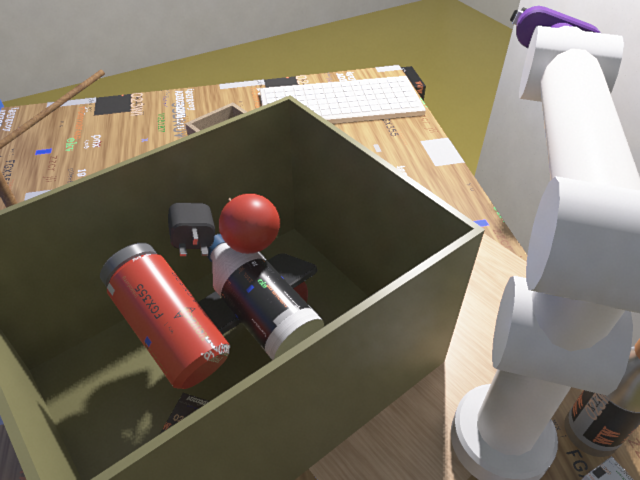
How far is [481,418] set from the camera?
1.787 ft

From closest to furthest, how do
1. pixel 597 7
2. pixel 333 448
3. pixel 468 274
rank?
pixel 468 274 < pixel 333 448 < pixel 597 7

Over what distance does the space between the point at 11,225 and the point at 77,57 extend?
8.145ft

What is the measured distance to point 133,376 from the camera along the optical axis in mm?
633

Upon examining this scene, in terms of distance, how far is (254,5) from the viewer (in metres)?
2.958

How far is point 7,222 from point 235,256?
21.7 cm

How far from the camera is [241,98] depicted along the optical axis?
3.527ft

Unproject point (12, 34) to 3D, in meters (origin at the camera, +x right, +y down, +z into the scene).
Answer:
(-1.390, -0.929, 2.462)

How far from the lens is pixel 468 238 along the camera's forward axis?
489 mm

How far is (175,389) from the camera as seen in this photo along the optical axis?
2.040 feet

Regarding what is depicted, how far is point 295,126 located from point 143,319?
30.1 centimetres

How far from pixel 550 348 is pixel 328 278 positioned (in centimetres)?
37.1

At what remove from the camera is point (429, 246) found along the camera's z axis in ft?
1.850

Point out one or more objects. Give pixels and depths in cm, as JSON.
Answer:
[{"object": "plug", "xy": [191, 227], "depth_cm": 56.7}, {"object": "bottle", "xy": [261, 299], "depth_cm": 53.5}]

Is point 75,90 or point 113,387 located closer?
point 113,387

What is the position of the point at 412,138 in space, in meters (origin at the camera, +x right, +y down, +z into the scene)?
(0.167, -0.183, 0.981)

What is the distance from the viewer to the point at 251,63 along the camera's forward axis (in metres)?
2.900

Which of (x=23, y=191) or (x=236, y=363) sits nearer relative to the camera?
(x=236, y=363)
